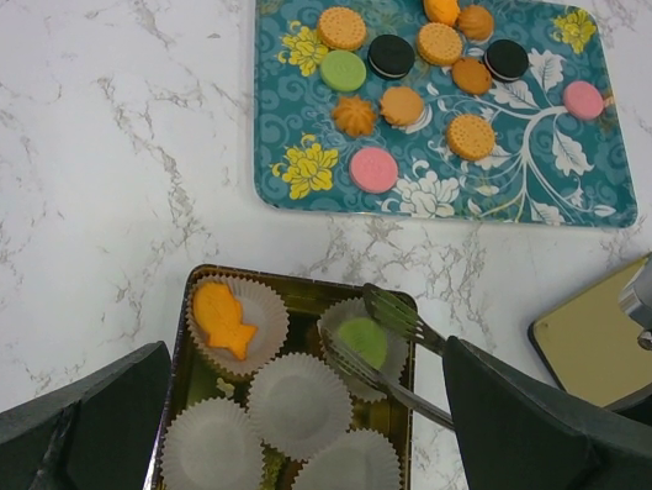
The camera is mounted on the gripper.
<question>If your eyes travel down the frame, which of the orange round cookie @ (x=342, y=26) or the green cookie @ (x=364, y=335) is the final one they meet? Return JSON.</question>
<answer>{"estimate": "the green cookie"}</answer>
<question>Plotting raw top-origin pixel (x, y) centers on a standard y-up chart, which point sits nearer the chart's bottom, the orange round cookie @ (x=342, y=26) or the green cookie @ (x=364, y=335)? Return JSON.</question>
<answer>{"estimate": "the orange round cookie"}</answer>
